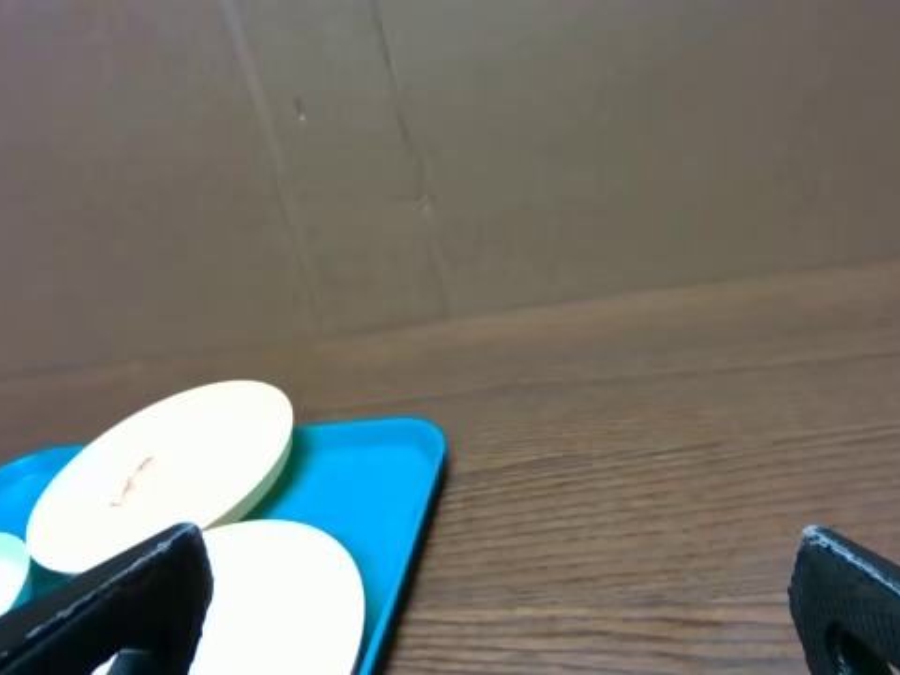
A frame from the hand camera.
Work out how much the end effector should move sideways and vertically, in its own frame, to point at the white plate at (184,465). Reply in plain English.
The in-plane displacement from the gripper axis to the white plate at (184,465) amounts to 244 mm left and 215 mm down.

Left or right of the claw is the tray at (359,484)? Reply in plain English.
Horizontally, the tray at (359,484) is offset from the gripper to the left.

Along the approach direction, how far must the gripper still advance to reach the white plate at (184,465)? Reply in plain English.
Along the gripper's pointing direction, the white plate at (184,465) lies ahead of the fingertips by 310 mm.

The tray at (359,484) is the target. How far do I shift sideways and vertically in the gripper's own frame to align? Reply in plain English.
The in-plane displacement from the gripper axis to the tray at (359,484) amounts to 96 mm left and 194 mm down.

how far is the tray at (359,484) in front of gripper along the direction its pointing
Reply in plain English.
The fingertips would draw even with the tray at (359,484) after a forward move of 263 mm.

